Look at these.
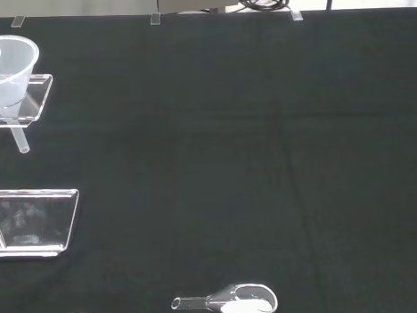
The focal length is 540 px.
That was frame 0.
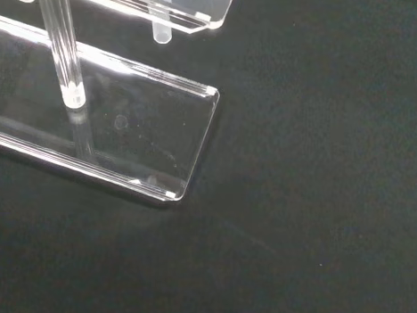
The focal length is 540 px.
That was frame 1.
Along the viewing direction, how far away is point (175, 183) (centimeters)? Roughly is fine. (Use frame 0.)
70 centimetres
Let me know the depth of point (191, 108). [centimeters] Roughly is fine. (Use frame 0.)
82 centimetres
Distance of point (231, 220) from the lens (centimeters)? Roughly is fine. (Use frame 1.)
38 centimetres
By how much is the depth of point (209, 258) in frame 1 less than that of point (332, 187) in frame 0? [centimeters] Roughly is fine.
34 centimetres
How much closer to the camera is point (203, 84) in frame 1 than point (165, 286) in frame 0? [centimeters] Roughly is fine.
16 centimetres
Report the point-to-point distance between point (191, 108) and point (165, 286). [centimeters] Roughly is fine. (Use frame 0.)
32 centimetres
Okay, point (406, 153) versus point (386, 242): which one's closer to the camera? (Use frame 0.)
point (386, 242)
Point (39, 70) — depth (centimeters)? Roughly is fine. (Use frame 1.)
41 centimetres
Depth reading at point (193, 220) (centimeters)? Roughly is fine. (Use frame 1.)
37 centimetres
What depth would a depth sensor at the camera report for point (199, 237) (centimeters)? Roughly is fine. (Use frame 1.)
37 centimetres
